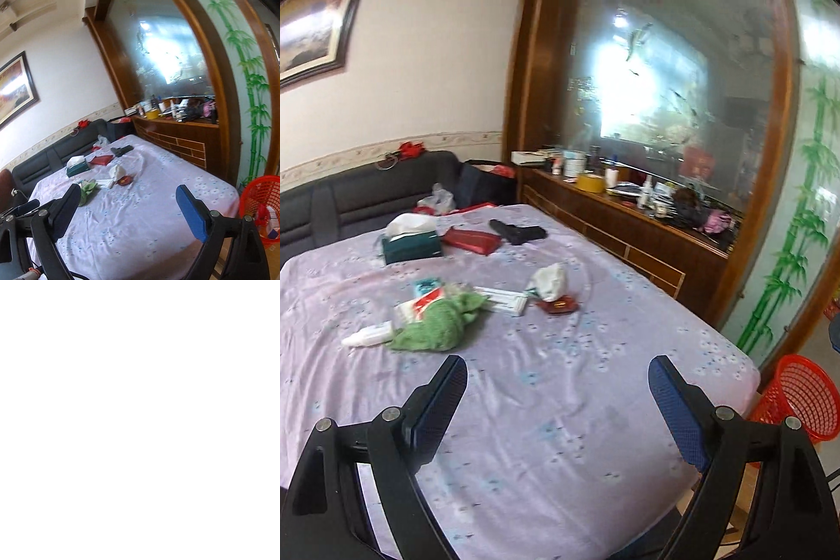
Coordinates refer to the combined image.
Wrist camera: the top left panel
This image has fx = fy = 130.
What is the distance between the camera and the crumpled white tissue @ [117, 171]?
Maybe 19.0 in.

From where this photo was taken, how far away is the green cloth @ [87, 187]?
Roughly 19.9 in from the viewpoint.

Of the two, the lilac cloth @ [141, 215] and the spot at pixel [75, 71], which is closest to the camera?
The lilac cloth @ [141, 215] is closest.

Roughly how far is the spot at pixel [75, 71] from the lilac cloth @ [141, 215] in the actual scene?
Around 80.5 in, point to point.

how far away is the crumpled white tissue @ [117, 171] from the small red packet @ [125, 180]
Close to 1.9 in.

